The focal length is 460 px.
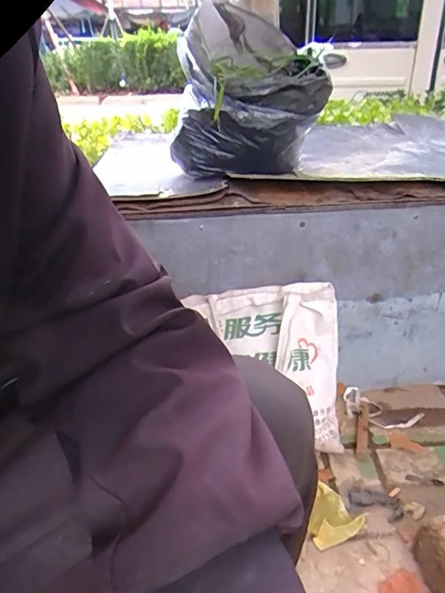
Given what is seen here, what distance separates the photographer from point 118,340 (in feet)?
0.927

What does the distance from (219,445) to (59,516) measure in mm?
136

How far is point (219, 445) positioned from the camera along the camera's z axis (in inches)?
9.68

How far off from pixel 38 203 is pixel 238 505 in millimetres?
186

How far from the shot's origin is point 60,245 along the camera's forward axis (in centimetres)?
26.0

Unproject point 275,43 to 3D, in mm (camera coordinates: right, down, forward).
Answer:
(109, -518, 949)

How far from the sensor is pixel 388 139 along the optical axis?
4.773ft

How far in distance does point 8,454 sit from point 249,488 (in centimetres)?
19.6

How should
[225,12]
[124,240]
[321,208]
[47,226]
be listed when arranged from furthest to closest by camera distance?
[225,12]
[321,208]
[124,240]
[47,226]

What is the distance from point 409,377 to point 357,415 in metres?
0.189

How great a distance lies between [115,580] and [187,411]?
3.58 inches

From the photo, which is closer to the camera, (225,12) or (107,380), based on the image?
(107,380)

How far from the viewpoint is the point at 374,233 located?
90.7 cm

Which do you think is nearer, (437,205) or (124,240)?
(124,240)

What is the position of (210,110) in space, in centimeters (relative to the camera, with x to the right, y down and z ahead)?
(-2.2, -35.1, 87.6)

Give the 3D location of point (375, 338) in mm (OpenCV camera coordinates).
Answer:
(353, 97, 1042)

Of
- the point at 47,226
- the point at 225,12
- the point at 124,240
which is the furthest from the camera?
the point at 225,12

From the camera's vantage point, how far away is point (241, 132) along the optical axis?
894mm

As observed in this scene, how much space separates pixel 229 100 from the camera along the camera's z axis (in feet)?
2.853

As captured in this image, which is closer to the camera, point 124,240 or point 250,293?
point 124,240

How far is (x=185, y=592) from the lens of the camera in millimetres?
207

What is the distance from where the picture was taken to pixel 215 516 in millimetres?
214

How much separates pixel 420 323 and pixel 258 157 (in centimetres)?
52.9
